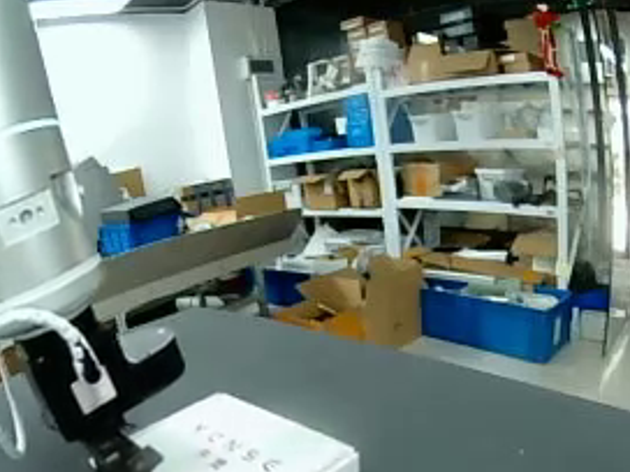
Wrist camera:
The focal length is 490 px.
Compute the depth of the surface at (360, 295) in camera coordinates. A rough figure will do.
~242 cm
Estimate the distance from the camera to the surface at (554, 285). A rough figure will do.
~244 cm
I'd like the distance from the camera to the surface at (485, 163). A rough figure will do.
~294 cm
Pick the farther one: the surface at (154, 348) or the surface at (464, 348).
The surface at (464, 348)
Compute the depth of the surface at (475, 394) in camera coordinates. A rough figure will do.
~51 cm
Under 750 cm from the camera, the surface at (133, 144)?
Yes
